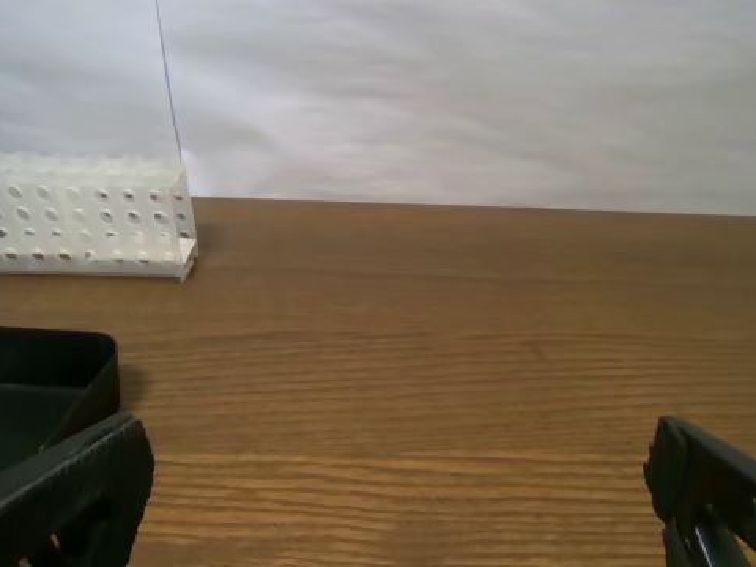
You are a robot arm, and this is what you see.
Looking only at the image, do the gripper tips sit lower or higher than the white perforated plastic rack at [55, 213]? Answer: Lower.
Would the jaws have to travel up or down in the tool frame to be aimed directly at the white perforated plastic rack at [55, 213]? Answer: Down.
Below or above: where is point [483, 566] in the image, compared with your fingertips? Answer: Below.
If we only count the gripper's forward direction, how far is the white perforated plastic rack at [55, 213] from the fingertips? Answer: 0.322m.
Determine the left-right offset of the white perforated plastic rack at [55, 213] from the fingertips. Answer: Left by 0.288m.
